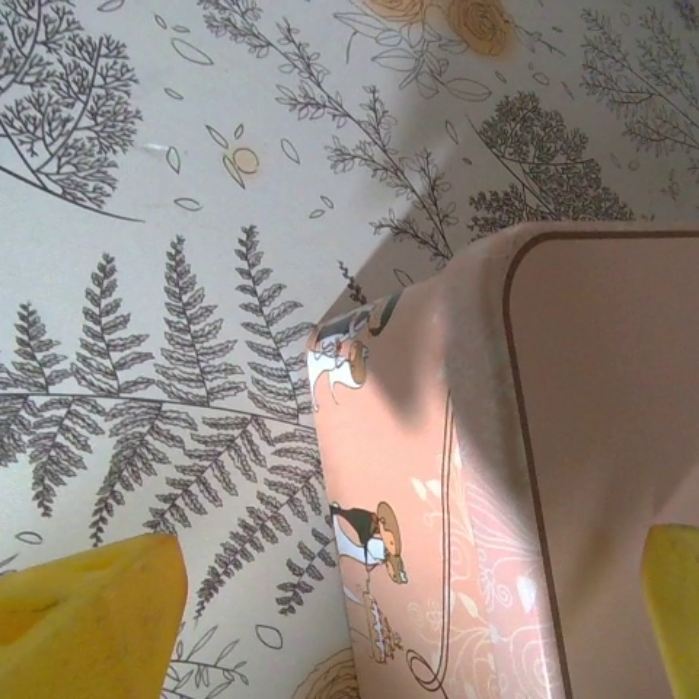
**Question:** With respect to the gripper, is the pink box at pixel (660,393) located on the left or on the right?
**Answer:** right

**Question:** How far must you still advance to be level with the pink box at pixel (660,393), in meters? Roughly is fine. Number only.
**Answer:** 0.02

